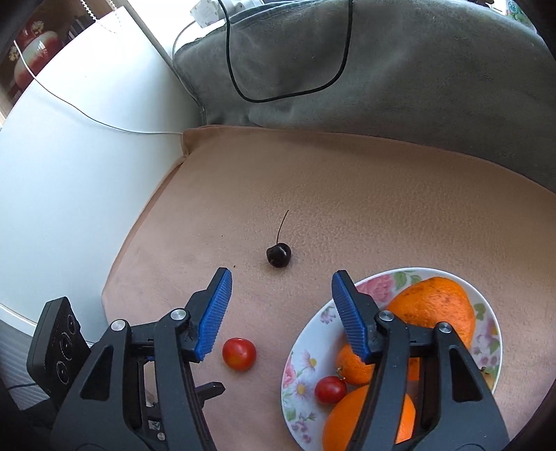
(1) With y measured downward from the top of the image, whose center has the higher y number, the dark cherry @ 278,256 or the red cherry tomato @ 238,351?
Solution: The red cherry tomato.
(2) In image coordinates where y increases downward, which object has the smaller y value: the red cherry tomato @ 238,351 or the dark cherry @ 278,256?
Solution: The dark cherry.
